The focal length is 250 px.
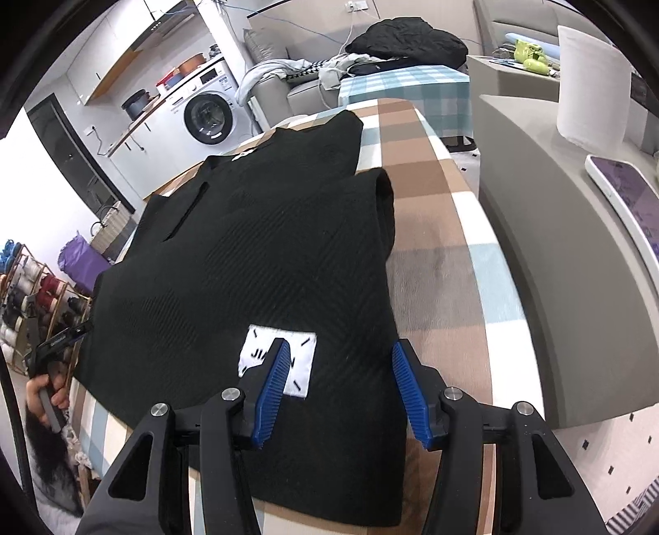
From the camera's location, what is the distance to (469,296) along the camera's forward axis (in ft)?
0.470

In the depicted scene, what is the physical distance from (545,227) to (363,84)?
1.182 meters

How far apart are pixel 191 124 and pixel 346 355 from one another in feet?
7.515

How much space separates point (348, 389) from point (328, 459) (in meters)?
0.042

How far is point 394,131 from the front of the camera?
0.297 meters

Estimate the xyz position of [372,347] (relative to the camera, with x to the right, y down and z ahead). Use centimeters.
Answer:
(1.9, 3.4, 13.4)

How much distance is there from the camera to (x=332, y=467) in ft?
0.356

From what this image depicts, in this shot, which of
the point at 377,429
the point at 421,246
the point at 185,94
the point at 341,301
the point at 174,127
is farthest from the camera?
the point at 174,127

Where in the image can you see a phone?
(626, 197)

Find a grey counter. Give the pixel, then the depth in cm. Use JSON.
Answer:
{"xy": [535, 246], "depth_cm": 18.4}

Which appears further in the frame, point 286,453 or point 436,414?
point 286,453

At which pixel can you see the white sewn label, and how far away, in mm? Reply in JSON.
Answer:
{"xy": [302, 358], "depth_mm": 145}

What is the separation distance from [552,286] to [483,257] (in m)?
0.088

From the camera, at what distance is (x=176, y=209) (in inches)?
14.66

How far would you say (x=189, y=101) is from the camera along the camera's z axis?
1.325m

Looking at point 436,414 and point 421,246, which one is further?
point 421,246

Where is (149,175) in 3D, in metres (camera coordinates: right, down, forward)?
(-2.059, -1.187, 1.977)

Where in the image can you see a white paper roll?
[589, 82]

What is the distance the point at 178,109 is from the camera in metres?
1.387

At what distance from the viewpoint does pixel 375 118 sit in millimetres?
345

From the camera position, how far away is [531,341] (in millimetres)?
113
